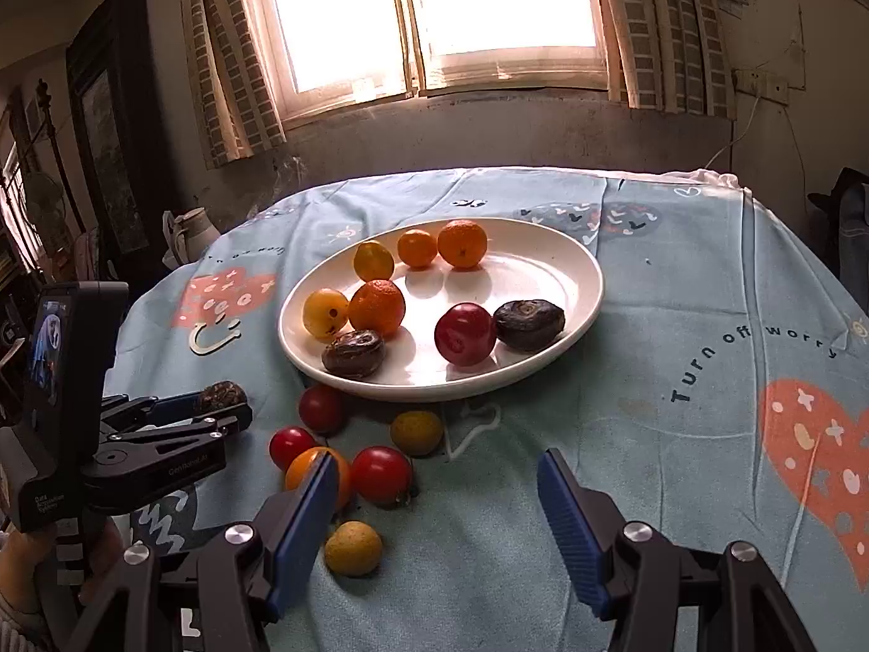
the orange at (462, 238) width:
1.8 inches
farther from lens, the white plate at (532, 261) or the dark brown fruit at (353, 355):
the white plate
the orange at (462, 238) camera range:
13.1 inches
